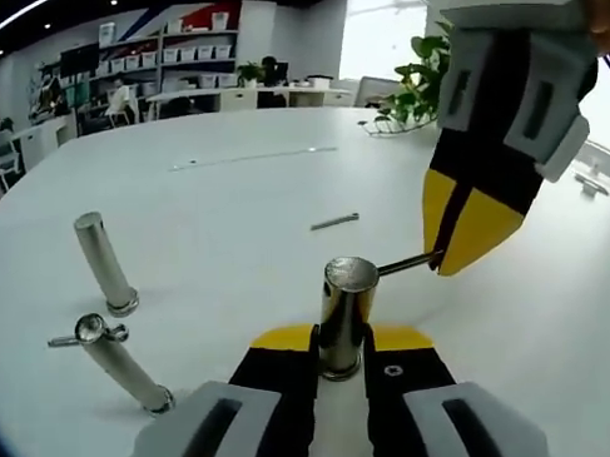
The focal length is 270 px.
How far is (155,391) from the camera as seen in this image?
0.087 m

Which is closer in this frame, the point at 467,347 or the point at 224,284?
the point at 467,347

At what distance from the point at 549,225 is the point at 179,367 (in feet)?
1.396

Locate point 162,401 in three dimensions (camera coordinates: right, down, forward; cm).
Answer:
(-6.7, 7.9, 8.9)

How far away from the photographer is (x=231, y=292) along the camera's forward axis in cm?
16.6

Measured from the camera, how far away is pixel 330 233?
0.229 m

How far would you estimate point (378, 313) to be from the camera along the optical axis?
15.4cm

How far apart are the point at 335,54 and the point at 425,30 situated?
2.054 m

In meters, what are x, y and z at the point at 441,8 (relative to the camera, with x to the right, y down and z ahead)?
(0.059, -0.100, 0.077)

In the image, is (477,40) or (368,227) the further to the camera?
(368,227)

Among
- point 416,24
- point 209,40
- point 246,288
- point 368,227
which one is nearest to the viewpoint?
point 246,288

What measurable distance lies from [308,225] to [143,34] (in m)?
5.586

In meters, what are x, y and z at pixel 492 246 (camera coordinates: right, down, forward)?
(0.076, 0.009, 0.088)

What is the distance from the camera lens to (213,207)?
0.862 feet

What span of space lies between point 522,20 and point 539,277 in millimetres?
215

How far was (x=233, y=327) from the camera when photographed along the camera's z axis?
0.467ft

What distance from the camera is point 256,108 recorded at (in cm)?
258.0

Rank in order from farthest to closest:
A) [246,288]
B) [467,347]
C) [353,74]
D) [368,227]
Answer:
1. [353,74]
2. [368,227]
3. [246,288]
4. [467,347]

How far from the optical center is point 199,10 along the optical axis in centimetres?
347.4

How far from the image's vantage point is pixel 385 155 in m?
0.450

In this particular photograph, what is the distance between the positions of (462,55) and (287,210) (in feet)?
0.668

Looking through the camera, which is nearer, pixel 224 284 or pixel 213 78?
pixel 224 284

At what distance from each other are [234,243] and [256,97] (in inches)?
108.71
